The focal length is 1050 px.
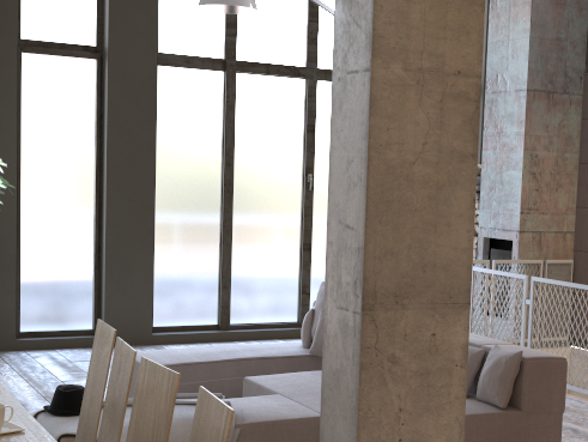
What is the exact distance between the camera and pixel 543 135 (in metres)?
11.6

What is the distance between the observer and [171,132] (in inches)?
449

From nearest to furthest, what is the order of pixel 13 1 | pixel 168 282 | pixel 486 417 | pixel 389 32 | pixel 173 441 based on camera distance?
pixel 389 32
pixel 173 441
pixel 486 417
pixel 13 1
pixel 168 282

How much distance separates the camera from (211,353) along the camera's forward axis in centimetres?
812

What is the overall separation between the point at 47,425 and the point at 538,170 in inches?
289

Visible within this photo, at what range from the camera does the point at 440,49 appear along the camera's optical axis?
425 centimetres

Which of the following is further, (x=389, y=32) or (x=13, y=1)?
(x=13, y=1)

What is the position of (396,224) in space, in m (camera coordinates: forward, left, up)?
(4.21, -0.41, -0.01)

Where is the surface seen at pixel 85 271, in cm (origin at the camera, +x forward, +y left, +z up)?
(1111, 214, -53)

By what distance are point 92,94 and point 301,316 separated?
11.0 feet

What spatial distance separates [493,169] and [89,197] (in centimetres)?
452

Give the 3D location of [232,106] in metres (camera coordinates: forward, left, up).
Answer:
(11.62, 0.65, 1.24)

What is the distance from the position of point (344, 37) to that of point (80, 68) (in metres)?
7.10

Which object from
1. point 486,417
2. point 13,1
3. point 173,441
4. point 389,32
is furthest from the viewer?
point 13,1

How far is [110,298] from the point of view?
434 inches

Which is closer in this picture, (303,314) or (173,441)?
(173,441)

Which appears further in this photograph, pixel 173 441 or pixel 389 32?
pixel 173 441

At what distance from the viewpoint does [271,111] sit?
11.9 metres

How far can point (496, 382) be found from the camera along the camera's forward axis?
247 inches

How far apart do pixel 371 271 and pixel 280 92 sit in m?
7.92

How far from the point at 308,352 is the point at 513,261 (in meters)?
4.00

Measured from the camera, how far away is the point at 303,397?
6.63 metres

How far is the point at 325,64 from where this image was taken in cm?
1212
